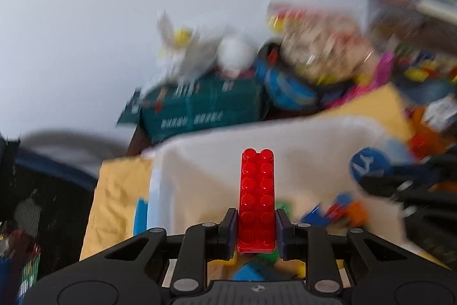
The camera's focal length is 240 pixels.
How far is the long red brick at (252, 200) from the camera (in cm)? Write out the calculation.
Actual span ~ 2.1 cm
Edges: (239, 200), (274, 201)
Span in the image = sqrt((274 - 239)**2 + (201 - 200)**2) = 35 px
Depth = focal length * actual span / span in the image = 240 * 2.1 / 35 = 14.4 cm
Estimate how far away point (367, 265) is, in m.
0.07
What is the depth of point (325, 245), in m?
0.08
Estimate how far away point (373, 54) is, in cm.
43.1
